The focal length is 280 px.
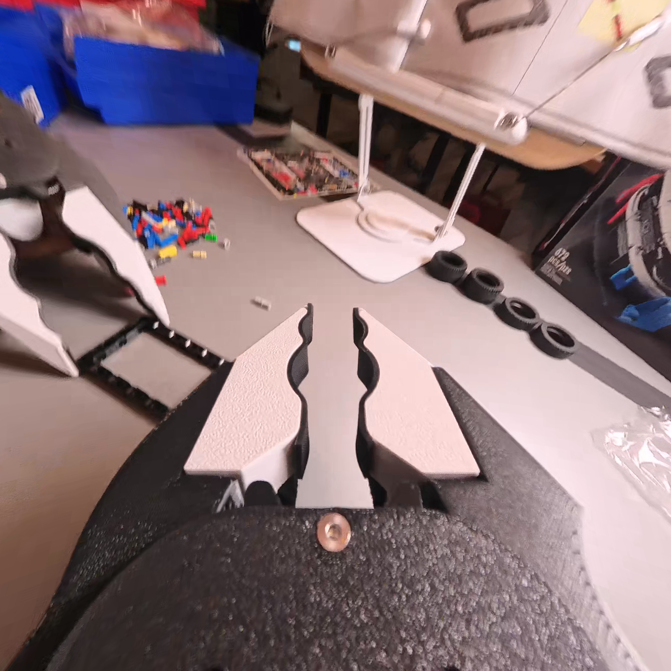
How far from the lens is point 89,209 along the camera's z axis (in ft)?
0.622

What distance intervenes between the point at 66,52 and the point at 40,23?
0.152ft

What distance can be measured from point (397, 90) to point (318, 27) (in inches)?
4.19

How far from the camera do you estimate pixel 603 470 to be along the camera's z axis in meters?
0.225

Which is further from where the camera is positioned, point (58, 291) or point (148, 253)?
point (148, 253)

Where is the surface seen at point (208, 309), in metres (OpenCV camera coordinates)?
(-0.113, -0.023, 0.252)

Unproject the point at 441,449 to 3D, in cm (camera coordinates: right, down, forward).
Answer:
(2.6, 2.8, 6.8)

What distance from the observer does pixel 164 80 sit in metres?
0.450

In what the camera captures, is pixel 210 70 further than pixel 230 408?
Yes

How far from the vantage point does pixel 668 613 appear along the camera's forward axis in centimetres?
16.9

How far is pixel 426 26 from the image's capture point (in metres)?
0.236

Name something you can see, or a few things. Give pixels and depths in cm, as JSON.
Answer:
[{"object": "dark box", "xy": [599, 254], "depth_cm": 34.3}, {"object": "plastic bag", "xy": [642, 450], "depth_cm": 23.3}]

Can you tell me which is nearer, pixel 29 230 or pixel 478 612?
pixel 478 612

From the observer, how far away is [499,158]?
1362 mm

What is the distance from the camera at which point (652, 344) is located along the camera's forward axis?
0.319 metres

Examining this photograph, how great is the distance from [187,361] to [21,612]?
5.48 inches

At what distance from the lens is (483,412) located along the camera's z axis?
7.8 cm

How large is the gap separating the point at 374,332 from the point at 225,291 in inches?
8.03
